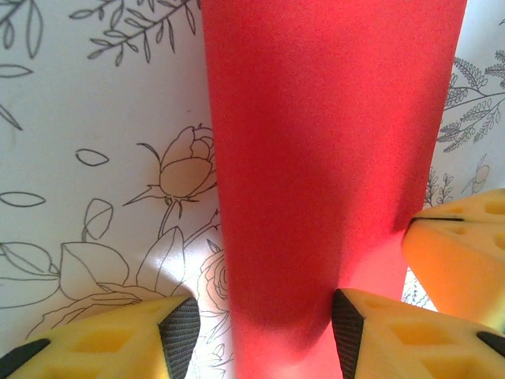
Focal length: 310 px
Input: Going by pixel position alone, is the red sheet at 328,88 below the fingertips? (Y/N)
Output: N.
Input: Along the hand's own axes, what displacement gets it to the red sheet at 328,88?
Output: Right: 1.6cm, up: 6.1cm and forward: 1.0cm.
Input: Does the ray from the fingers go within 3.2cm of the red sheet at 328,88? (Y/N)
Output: N.
